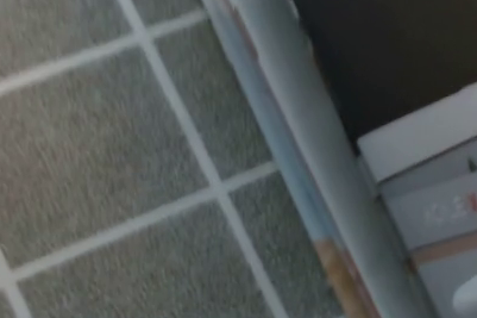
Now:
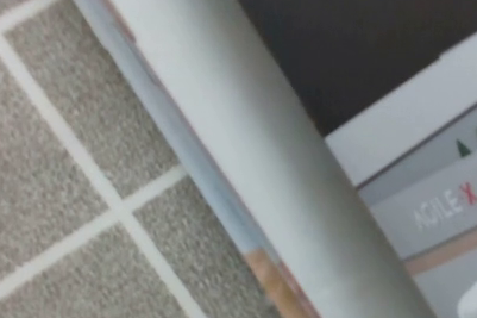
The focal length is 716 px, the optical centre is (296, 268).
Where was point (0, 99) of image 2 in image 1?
[141, 89]
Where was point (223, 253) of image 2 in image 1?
[294, 238]
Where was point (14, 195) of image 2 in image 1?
[138, 163]
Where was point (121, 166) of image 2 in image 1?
[226, 155]
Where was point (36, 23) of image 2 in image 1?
[179, 36]
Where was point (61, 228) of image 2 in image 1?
[169, 194]
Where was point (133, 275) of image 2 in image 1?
[220, 243]
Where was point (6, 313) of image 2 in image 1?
[113, 254]
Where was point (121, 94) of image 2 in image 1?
[234, 100]
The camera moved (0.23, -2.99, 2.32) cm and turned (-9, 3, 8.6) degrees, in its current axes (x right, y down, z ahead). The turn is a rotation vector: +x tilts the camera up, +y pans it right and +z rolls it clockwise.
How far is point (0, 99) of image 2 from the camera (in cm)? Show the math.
In image 1: (141, 89)
Lens distortion: small
Without the rotation = (141, 89) rotated by (9, -3, -8.6) degrees = (57, -9)
Disparity in y = -9 - 99 = -108 px
Pixels from centre = -9 - 268 = -277 px
Depth = (focal length * move down - pixels from centre * move ahead) / disparity = (716 * (-2.99) - (-277) * 2.32) / (-108) = (-2140.84 - (-642.64)) / (-108) = -1498.2 / (-108) = 13.9 cm
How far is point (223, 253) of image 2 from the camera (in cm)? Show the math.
In image 1: (294, 238)
Lens distortion: small
Without the rotation = (294, 238) rotated by (9, -3, -8.6) degrees = (243, 127)
Disparity in y = 127 - 253 = -126 px
Pixels from centre = 127 - 268 = -141 px
Depth = (focal length * move down - pixels from centre * move ahead) / disparity = (716 * (-2.99) - (-141) * 2.32) / (-126) = (-2140.84 - (-327.12)) / (-126) = -1813.72 / (-126) = 14.4 cm
